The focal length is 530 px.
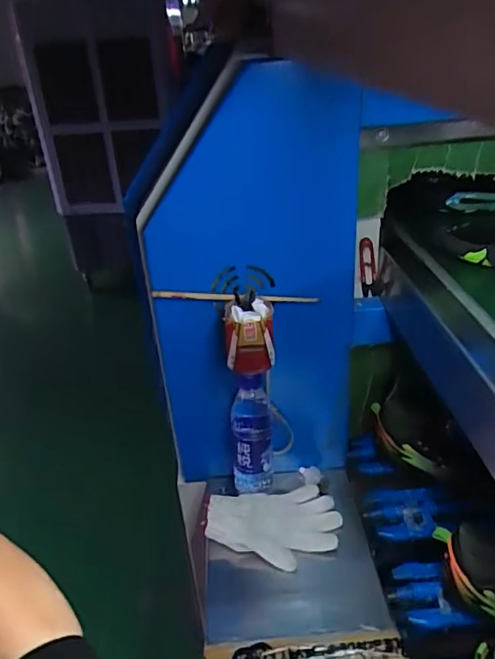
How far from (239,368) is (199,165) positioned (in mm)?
267

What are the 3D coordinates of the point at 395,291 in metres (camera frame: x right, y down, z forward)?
(0.216, -0.055, 0.771)

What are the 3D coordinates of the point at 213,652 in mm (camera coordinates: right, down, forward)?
(-42, 394, 641)

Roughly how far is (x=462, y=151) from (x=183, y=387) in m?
0.527

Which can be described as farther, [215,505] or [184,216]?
[215,505]

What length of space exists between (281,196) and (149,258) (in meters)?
0.226

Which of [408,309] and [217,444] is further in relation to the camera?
[217,444]

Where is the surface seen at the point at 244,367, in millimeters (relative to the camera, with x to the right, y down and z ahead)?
(-4, 51, 711)

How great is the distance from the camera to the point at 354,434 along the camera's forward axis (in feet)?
3.170

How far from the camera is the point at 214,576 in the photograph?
1.095 metres

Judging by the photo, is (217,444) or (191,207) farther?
(217,444)

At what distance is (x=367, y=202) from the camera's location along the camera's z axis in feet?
2.287

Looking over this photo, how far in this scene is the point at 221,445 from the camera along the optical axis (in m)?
0.875

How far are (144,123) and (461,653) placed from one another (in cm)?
257.4

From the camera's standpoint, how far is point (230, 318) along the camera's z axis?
0.682m

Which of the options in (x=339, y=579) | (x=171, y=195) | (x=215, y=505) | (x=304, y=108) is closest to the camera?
(x=304, y=108)

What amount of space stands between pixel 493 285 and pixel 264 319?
0.294 meters

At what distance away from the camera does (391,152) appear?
0.675 metres

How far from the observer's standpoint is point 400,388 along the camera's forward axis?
0.869 meters

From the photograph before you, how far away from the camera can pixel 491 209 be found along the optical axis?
32.17 inches

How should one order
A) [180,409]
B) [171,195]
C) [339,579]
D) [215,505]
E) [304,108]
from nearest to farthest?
[304,108] < [171,195] < [215,505] < [180,409] < [339,579]

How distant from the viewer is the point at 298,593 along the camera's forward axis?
1.057m

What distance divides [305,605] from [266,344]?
25.53 inches
